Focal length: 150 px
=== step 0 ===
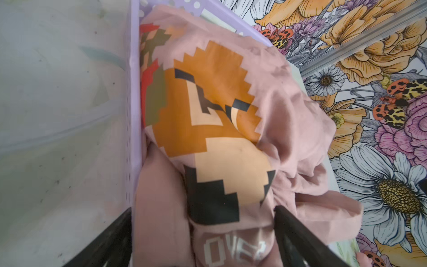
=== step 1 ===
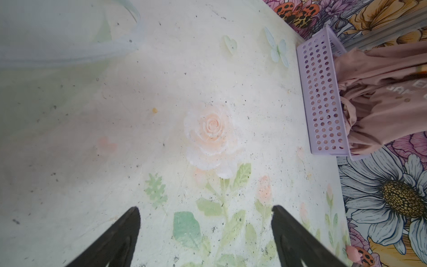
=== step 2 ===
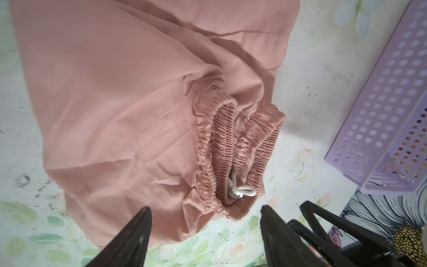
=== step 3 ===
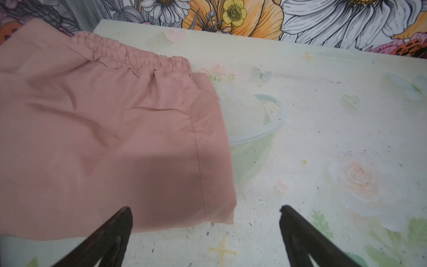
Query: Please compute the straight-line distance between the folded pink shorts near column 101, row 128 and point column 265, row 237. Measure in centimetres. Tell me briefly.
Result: Just about 24.2 cm.
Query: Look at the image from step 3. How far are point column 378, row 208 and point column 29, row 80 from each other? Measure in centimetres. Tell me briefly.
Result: Around 48.1 cm, point to point.
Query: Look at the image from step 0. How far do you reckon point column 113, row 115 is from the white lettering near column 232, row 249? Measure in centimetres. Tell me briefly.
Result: Approximately 16.3 cm.
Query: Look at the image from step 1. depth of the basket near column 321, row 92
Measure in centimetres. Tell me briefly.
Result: Maybe 41.3 cm.
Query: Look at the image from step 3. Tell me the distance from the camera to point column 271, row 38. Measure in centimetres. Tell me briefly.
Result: 41.5 cm or so.
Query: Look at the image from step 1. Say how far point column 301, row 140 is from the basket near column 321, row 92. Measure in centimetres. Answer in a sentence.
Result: I get 12.9 cm.
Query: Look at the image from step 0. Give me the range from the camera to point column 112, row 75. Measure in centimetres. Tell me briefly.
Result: 17.1 cm from the camera.
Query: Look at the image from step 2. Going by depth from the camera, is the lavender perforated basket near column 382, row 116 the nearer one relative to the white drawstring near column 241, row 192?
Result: no
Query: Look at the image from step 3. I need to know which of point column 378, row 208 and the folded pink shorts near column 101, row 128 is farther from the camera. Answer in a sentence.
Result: Point column 378, row 208 is the more distant one.
